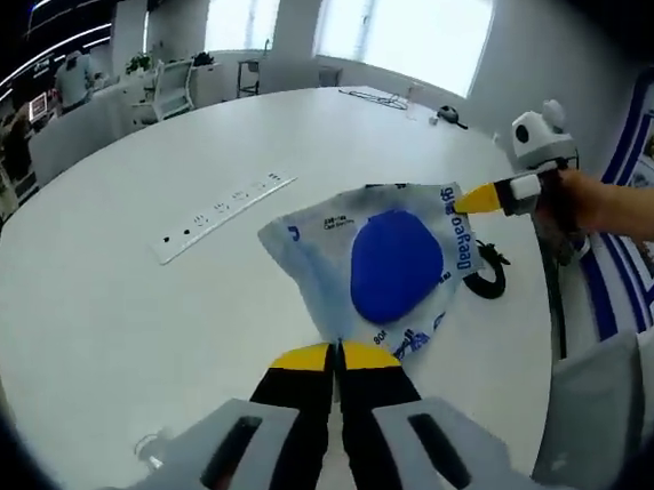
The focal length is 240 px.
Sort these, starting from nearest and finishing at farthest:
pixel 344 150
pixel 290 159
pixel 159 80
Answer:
pixel 290 159
pixel 344 150
pixel 159 80

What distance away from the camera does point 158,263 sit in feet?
0.861

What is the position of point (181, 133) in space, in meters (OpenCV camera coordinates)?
(-0.424, -0.316, 0.544)

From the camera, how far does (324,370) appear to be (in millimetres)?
90

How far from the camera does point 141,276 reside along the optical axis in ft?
0.794

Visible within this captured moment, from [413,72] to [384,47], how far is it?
1.303 ft

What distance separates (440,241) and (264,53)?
10.997ft

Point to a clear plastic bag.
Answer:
[389, 265]

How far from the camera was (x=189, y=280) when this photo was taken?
258 millimetres

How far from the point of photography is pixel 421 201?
0.212 meters

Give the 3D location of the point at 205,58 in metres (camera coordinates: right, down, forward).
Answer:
(-1.635, -2.404, 2.132)

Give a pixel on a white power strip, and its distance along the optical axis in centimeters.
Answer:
(222, 206), 35.7 centimeters

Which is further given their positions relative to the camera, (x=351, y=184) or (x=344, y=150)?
(x=344, y=150)

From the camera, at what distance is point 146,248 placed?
273 mm

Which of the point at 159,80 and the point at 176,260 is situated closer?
the point at 176,260

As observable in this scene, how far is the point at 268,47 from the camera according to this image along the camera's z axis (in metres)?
2.238

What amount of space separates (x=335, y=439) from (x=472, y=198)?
0.868ft

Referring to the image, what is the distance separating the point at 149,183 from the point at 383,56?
243.7 cm

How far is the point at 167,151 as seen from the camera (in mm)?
464
